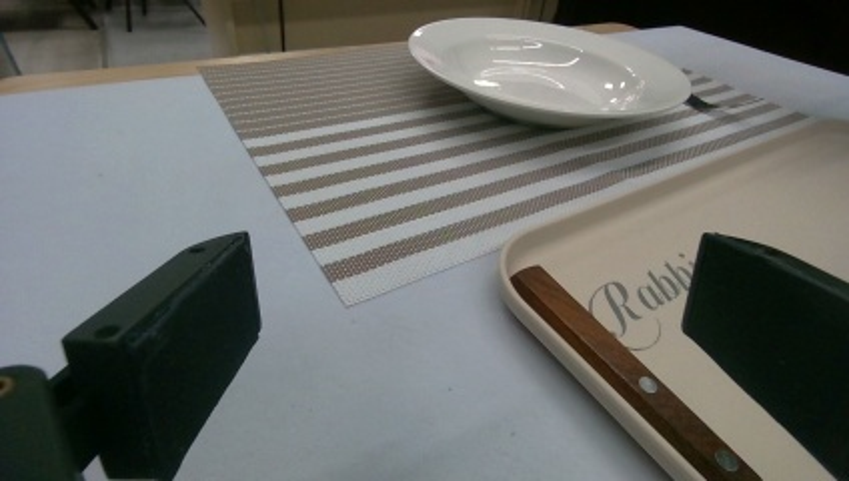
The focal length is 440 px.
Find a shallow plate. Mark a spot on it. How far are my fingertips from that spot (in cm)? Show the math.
Where the fingertips would meet: at (463, 248), depth ≈ 11.2 cm
Shallow plate: at (555, 75), depth ≈ 38.9 cm
Forward = object depth − fingertip depth = 38.9 − 11.2 = 27.7 cm
Right of the fingertips ≈ 10.8 cm
Down from the fingertips ≈ -15.1 cm
Straight-line distance = √(forward² + right² + down²) = √(27.7² + 10.8² + (-15.1)²) = 33.3 cm
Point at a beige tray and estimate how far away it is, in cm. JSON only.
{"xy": [765, 195], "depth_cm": 26.8}
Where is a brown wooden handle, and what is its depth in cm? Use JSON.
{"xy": [663, 411], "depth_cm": 13.5}
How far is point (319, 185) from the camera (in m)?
0.24
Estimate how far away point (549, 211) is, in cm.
23.9
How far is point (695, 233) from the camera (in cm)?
22.9
